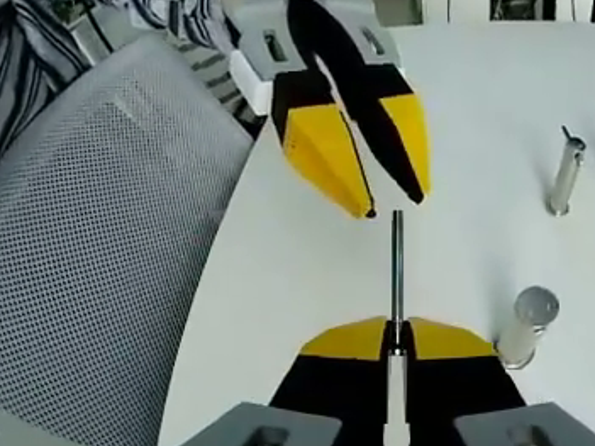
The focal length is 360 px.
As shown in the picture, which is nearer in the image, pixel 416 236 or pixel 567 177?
pixel 567 177

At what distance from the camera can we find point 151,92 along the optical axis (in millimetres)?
290

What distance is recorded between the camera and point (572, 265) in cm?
17.7

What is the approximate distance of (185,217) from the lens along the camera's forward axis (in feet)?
0.98

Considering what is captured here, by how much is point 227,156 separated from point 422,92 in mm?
214

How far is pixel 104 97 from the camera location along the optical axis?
0.840 ft

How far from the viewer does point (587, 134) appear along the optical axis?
23.5 cm

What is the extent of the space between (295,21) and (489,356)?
0.584ft

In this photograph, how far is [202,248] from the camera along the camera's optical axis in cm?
30.4

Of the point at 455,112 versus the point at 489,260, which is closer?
the point at 489,260

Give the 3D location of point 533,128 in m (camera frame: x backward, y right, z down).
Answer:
(-0.262, 0.211, -0.081)

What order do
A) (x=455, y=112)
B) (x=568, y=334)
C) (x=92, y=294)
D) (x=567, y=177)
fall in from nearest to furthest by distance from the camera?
(x=568, y=334), (x=567, y=177), (x=92, y=294), (x=455, y=112)

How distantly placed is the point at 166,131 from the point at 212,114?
5.6cm

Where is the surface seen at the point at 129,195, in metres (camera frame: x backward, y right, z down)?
(-0.264, -0.136, -0.016)

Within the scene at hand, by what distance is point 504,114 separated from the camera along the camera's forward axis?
0.28 m

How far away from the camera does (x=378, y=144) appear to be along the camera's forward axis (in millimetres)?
150

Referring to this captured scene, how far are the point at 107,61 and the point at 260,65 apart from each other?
20.8cm
